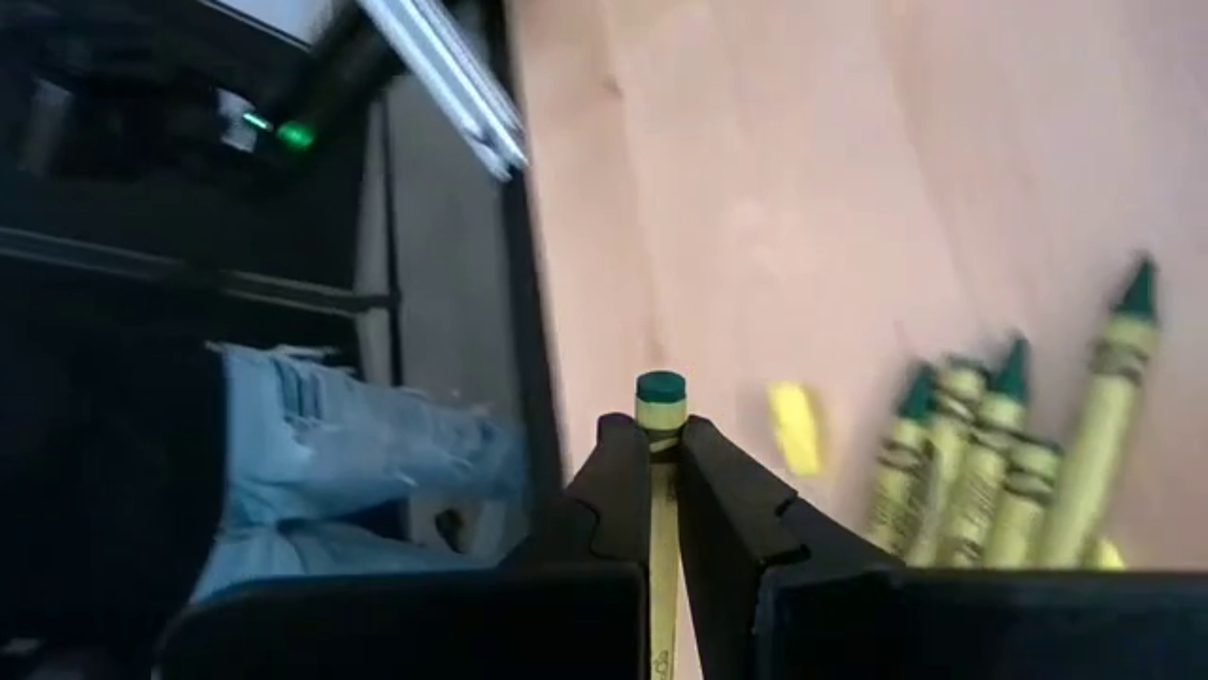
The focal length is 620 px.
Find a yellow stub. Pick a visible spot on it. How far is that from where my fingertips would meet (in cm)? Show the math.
Where the fingertips would meet: at (676, 445), depth: about 10.9 cm
Yellow stub: at (797, 425), depth: about 16.3 cm
Forward = object depth - fingertip depth = 16.3 - 10.9 = 5.4 cm
Right of the fingertips: about 3.7 cm
Down from the fingertips: about 0.4 cm
Total distance = sqrt(forward^2 + right^2 + down^2) = sqrt(5.4^2 + 3.7^2 + 0.4^2) = 6.6 cm
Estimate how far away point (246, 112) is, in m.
0.411
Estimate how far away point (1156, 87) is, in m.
0.124
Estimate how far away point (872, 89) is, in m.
0.163
